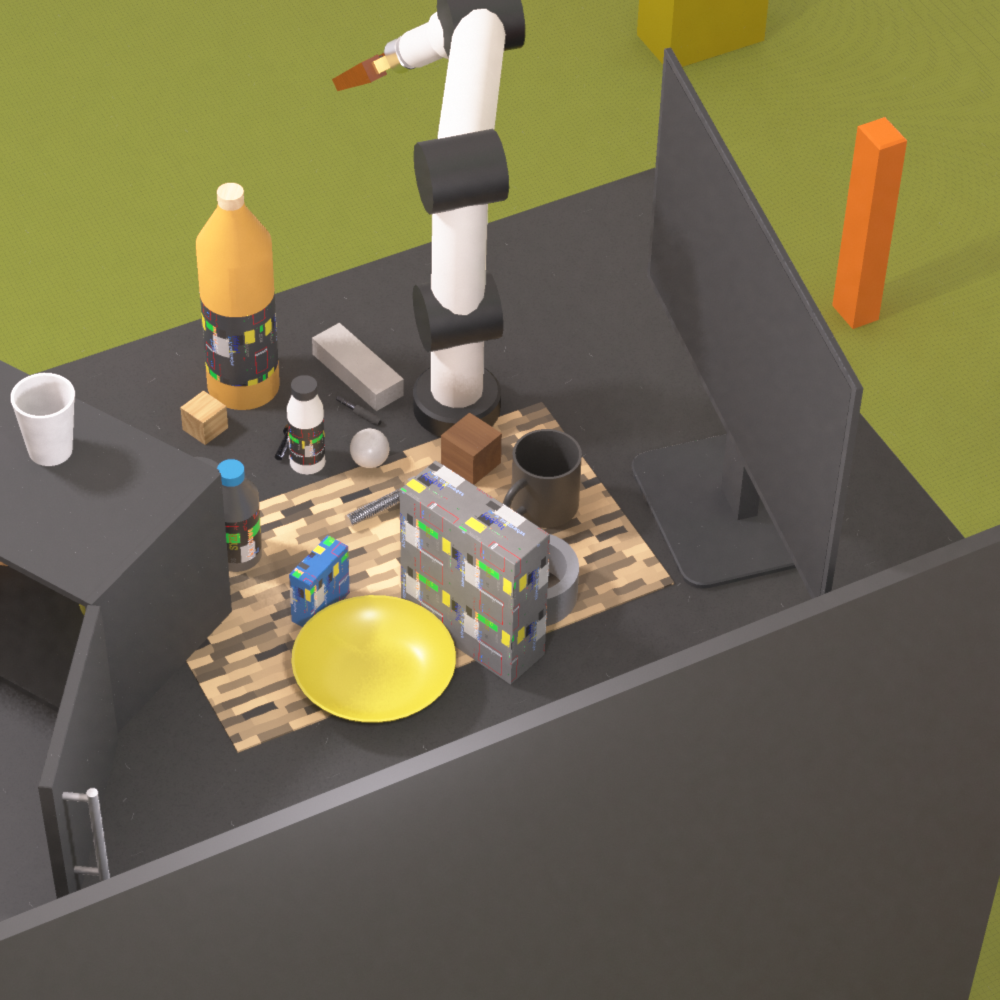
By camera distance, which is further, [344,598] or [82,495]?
[344,598]

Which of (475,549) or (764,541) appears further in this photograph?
(764,541)

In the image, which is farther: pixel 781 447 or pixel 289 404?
pixel 289 404

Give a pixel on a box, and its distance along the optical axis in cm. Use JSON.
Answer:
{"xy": [319, 580], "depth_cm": 316.2}

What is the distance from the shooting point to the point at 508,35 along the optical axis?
3394mm

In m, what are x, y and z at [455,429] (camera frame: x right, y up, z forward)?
(-0.053, 0.083, 3.356)

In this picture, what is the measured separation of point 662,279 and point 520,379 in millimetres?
233

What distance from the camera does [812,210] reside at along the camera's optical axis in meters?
5.04

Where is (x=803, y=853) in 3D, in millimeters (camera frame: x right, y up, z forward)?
(350, -408, 3283)

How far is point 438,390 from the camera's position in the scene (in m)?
3.40

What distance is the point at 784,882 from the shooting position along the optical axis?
3309 millimetres

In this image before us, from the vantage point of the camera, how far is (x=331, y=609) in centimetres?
318.6

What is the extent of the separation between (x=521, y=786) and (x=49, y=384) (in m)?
0.67

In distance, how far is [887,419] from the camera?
468.7 centimetres

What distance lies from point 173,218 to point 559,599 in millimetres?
2002

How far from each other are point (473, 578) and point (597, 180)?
2.11 meters

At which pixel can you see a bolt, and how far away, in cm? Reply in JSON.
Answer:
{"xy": [374, 507], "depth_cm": 331.5}

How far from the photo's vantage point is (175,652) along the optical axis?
3.14m

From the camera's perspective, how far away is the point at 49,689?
3132mm
